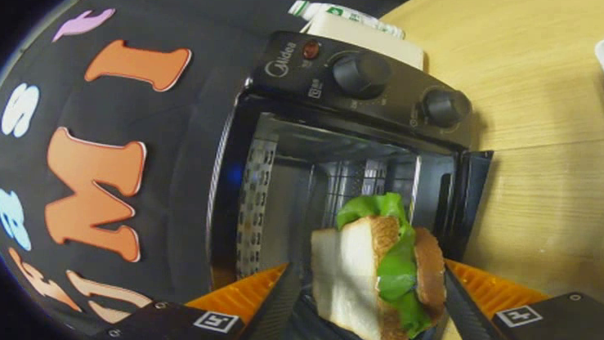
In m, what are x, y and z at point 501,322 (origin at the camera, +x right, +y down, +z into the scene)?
(0.062, 0.060, 0.056)

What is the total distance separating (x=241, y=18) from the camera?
0.645m

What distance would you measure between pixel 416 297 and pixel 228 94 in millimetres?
665

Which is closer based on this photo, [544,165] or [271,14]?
[544,165]

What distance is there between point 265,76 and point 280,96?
1.6 cm

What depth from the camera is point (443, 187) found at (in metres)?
0.190

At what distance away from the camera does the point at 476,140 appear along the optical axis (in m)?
0.200

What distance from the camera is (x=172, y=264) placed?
62.5cm

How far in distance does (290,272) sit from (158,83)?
0.658 m

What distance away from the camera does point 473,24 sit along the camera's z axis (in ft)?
0.716

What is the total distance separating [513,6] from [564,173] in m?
0.217

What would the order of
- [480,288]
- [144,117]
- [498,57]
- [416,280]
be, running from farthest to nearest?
[144,117] > [498,57] > [416,280] > [480,288]

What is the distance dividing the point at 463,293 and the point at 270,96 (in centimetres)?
14.8

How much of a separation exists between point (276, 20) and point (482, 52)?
64.8 centimetres

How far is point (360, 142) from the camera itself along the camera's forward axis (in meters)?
0.190

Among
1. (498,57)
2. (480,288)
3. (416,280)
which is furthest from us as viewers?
(498,57)

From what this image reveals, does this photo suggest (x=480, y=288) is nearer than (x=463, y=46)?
Yes

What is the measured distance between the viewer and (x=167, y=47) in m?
0.582

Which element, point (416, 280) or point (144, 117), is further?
point (144, 117)

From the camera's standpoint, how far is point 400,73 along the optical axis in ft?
0.555

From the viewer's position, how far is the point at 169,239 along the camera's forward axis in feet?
2.051

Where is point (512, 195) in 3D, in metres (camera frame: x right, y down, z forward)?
(0.157, 0.022, 0.156)

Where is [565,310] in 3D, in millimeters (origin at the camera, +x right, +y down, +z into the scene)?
(87, 59, 44)
